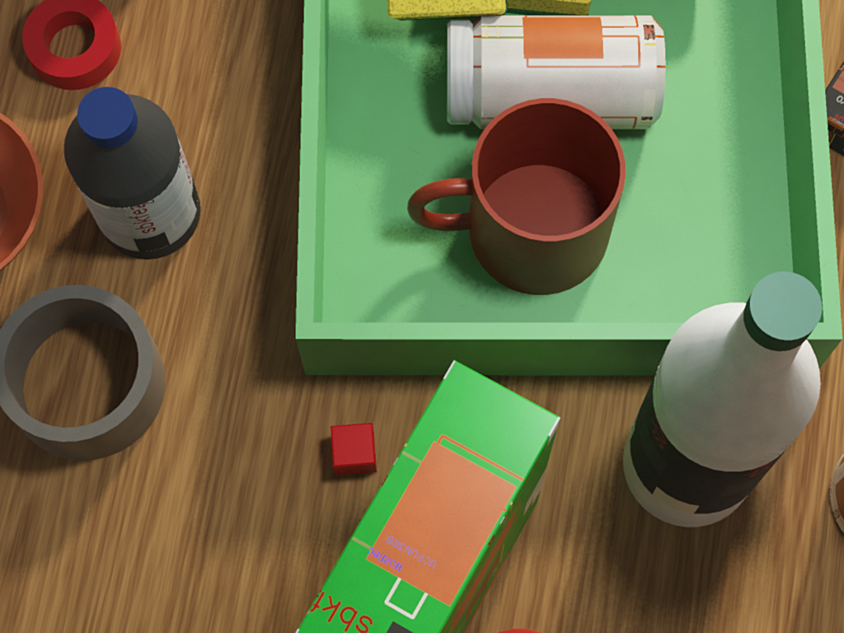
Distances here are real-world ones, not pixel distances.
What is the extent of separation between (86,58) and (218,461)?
26.4 cm

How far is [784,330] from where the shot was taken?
73.0 cm

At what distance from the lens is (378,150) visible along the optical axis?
1077 millimetres

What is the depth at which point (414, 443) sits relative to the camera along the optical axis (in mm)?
813

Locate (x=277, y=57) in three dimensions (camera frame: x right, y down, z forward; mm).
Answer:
(-90, -162, 1100)

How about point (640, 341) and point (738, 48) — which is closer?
point (640, 341)

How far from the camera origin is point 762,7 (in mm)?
1104

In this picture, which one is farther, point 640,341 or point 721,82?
point 721,82

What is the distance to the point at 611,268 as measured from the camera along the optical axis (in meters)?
1.053

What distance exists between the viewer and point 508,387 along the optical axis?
40.76 inches

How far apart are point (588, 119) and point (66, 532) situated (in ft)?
1.248

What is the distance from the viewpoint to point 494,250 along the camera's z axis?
1.008 metres

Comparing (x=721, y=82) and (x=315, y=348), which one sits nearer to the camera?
(x=315, y=348)

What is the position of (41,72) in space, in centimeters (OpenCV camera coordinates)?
(-23.4, -15.0, 108.3)

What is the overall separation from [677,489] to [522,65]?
26.6 cm

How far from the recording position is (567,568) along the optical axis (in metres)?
1.003

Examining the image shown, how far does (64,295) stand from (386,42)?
26.0cm
